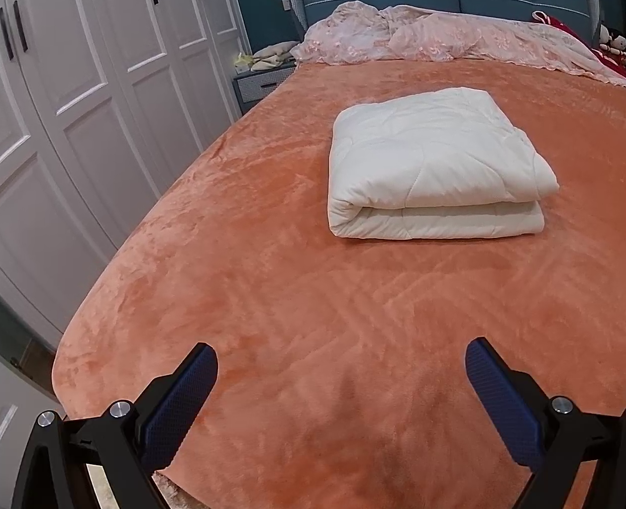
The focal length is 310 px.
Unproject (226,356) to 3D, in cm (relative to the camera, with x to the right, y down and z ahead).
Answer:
(-8.6, 9.9, 28.5)

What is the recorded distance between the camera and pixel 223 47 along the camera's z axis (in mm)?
1608

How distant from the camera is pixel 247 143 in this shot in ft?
2.183

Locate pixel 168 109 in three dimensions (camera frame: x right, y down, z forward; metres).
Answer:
(-0.716, -0.693, 1.271)

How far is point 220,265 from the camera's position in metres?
0.384

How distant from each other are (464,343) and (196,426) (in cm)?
25.3

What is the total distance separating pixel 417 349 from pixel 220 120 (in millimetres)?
1815

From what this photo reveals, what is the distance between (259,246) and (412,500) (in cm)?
33.0

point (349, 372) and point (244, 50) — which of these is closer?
point (349, 372)

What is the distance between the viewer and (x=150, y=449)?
0.203ft

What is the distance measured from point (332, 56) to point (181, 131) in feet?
2.706

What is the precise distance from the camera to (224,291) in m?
0.349

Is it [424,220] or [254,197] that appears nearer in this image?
[424,220]

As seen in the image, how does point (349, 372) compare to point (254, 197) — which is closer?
point (349, 372)

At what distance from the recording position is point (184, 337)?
0.309 m

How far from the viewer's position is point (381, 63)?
3.659 ft

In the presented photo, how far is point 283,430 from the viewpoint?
0.223 meters
